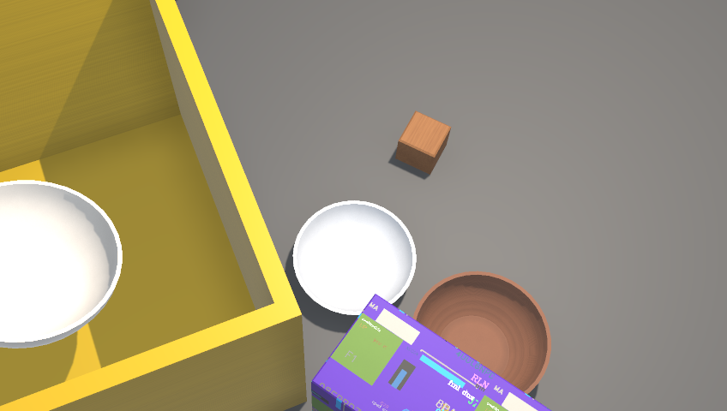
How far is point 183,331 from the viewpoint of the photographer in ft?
2.322

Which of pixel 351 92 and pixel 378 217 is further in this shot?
pixel 351 92

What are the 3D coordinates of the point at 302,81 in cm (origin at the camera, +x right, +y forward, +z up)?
(-5.8, 82.0, 11.7)

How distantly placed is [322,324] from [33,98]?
0.295 m

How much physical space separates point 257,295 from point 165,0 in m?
0.215

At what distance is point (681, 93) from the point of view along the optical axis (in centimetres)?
83.4

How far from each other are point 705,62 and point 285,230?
1.458ft

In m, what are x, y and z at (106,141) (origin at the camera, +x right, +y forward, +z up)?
(-0.230, 0.779, 0.057)

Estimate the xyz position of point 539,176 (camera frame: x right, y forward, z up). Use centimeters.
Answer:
(16.0, 78.8, 2.6)

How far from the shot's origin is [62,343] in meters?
0.699

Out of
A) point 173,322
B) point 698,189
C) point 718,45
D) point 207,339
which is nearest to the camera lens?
point 207,339

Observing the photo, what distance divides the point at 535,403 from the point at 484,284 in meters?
0.242

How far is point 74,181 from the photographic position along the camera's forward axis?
29.95 inches

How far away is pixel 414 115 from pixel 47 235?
322 millimetres

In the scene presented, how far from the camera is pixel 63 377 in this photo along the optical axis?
2.255 feet

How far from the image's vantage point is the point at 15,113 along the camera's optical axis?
0.700 meters

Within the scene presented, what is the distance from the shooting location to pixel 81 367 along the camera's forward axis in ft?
2.268

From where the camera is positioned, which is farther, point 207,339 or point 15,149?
point 15,149

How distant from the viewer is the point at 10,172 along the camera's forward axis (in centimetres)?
76.2

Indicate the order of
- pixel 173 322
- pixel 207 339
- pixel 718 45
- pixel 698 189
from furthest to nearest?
pixel 718 45 → pixel 698 189 → pixel 173 322 → pixel 207 339

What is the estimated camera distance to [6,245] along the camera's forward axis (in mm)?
650

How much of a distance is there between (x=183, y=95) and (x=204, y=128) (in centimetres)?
11.4
